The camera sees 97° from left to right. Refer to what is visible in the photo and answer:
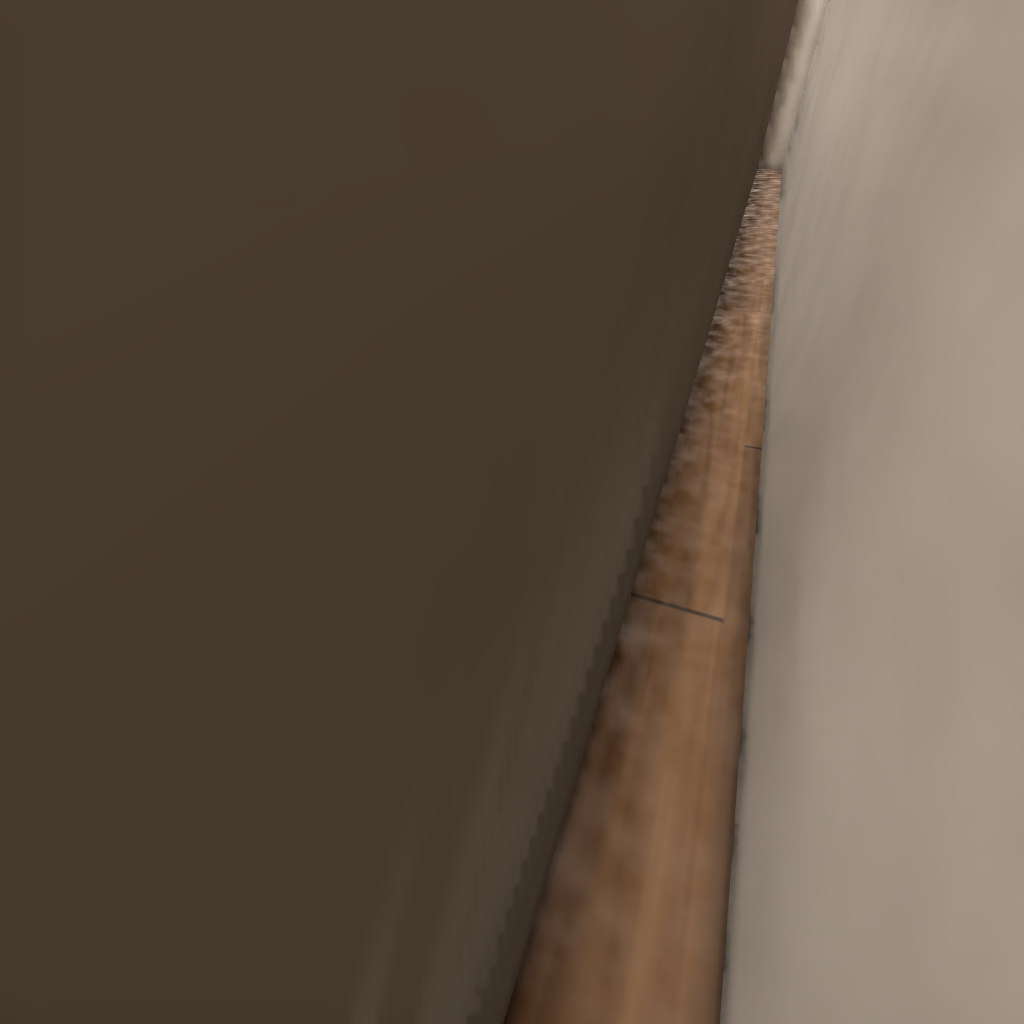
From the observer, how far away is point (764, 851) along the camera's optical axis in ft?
1.096

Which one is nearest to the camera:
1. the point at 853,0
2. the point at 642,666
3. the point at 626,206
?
the point at 626,206

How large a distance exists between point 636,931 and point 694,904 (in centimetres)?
5.6

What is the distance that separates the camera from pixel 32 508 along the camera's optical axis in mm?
25

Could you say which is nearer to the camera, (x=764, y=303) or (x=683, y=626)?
(x=683, y=626)

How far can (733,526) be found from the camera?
0.700m

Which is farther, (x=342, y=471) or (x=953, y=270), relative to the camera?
(x=953, y=270)

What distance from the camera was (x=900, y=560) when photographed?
0.244 metres

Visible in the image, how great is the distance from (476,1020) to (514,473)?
28.3 cm

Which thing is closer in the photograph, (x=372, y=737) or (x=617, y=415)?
(x=372, y=737)

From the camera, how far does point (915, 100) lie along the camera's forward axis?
0.423 meters

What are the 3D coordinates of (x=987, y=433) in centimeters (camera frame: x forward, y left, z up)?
(19.8, -21.0, 3.5)

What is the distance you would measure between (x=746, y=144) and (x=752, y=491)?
0.558m

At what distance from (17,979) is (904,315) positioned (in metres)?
0.463

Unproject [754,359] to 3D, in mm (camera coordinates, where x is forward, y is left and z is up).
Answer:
(1088, -590, 371)

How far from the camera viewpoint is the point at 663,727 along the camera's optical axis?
1.618ft

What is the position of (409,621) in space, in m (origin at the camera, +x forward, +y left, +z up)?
(0.067, 0.015, -0.016)

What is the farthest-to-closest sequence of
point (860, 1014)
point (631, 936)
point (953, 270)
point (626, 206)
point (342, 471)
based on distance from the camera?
1. point (631, 936)
2. point (953, 270)
3. point (860, 1014)
4. point (626, 206)
5. point (342, 471)

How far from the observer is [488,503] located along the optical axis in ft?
0.275

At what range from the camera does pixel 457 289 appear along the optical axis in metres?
0.058

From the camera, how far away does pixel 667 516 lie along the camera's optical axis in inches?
28.60

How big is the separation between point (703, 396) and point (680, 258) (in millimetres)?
790

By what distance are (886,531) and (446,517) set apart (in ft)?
1.009
